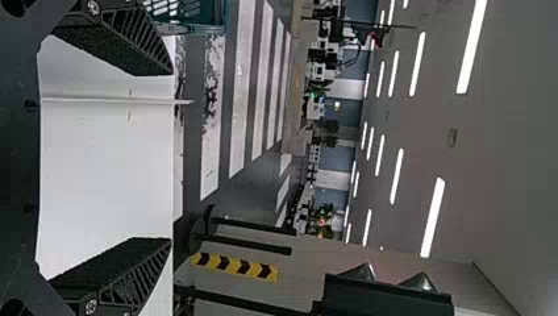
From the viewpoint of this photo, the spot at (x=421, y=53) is 5590 millimeters away.
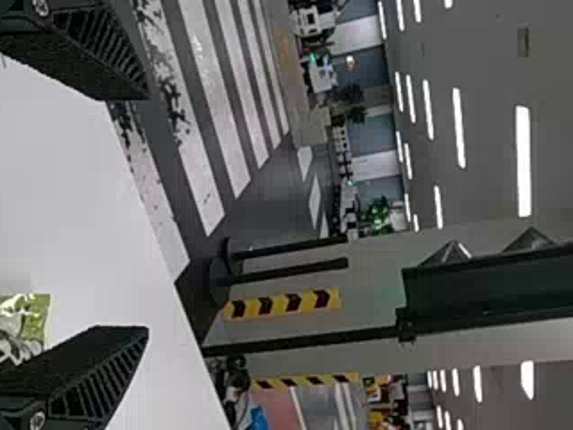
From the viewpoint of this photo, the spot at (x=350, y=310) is 2488 millimeters away.
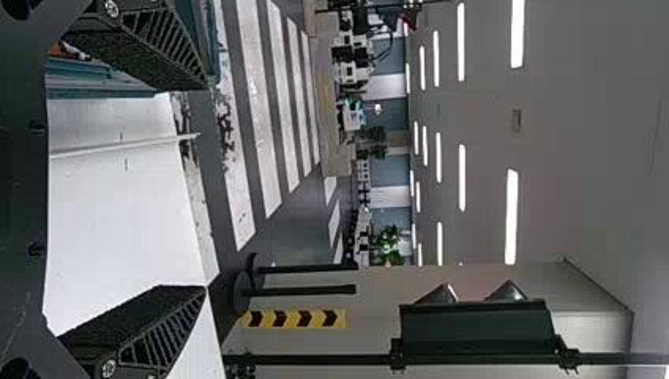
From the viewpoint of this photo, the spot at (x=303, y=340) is 2566 millimeters away.
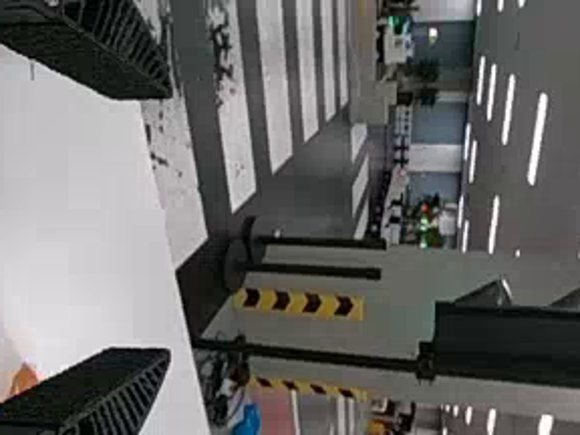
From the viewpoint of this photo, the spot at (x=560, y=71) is 4881 millimeters away.
